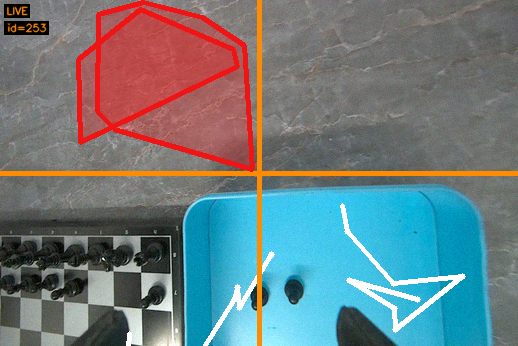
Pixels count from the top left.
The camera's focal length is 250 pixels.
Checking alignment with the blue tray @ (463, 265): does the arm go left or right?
Right
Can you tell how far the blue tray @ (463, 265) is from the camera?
153 mm
